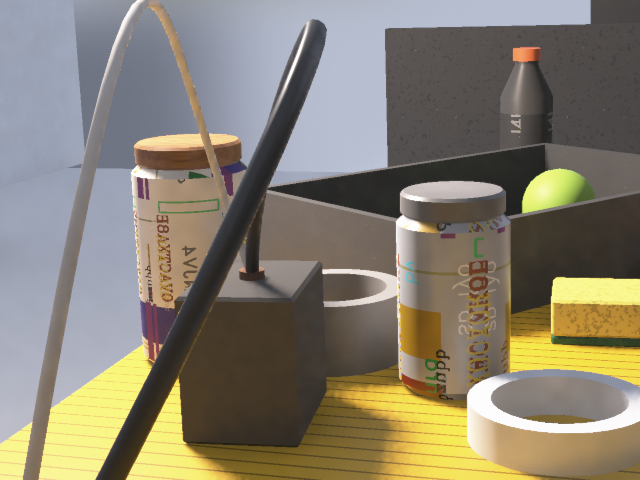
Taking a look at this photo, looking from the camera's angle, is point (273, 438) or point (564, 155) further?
point (564, 155)

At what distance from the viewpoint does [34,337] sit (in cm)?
327.8

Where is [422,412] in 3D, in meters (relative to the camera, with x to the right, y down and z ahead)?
(0.062, 0.104, 0.716)

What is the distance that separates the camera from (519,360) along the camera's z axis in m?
0.805

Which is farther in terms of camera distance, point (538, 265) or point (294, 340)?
point (538, 265)

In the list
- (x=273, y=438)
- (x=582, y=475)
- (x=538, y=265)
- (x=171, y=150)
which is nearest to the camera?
(x=582, y=475)

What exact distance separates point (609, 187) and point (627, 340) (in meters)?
0.409

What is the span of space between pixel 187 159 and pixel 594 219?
357 mm

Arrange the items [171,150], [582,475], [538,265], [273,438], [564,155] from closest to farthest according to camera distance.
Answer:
1. [582,475]
2. [273,438]
3. [171,150]
4. [538,265]
5. [564,155]

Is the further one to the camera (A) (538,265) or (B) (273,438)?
(A) (538,265)

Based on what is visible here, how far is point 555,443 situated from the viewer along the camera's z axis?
61.6 cm

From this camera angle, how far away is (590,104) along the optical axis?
1.529 metres

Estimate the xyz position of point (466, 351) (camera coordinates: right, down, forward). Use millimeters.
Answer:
(89, 68, 722)

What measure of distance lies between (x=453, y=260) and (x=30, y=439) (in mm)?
396

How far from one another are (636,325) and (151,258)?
33.5 cm

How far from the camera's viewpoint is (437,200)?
708 mm

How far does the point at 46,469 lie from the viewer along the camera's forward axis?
0.651m

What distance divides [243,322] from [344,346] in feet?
0.457

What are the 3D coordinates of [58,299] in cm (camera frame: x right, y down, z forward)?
(-7.9, 1.8, 35.9)

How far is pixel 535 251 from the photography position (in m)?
0.918

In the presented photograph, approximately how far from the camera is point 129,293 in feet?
12.161

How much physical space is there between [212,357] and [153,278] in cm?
14.6

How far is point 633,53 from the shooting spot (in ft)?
4.923
